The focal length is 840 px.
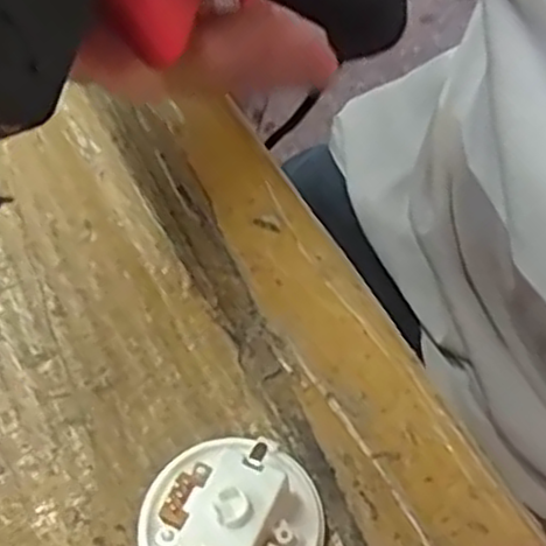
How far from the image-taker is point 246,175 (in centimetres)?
23.7

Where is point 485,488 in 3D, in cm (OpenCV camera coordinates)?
(4.7, 4.8, 18.6)

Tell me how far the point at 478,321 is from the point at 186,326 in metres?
0.175

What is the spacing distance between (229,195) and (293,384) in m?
0.061

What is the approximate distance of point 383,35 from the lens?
0.219m

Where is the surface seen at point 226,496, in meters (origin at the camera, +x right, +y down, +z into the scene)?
(-0.009, 0.045, 0.168)

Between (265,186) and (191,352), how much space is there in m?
0.055

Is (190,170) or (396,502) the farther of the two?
(190,170)

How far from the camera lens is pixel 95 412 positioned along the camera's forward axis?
19.8cm

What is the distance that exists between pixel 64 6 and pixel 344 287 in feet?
0.342

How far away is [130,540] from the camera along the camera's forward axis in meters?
0.180

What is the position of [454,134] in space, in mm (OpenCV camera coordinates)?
(84, -64, 392)

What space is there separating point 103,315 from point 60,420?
0.030 metres

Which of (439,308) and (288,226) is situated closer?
(288,226)

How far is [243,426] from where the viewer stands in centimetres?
19.5

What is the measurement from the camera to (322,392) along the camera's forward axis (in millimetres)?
199

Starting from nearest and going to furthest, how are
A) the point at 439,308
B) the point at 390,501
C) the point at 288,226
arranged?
1. the point at 390,501
2. the point at 288,226
3. the point at 439,308

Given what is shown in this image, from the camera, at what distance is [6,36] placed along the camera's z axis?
13.2 centimetres

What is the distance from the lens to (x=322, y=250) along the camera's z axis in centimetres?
22.2

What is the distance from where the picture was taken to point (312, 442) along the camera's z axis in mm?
192

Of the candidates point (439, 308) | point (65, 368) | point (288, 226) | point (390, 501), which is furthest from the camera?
point (439, 308)

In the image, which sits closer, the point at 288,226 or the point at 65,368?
the point at 65,368
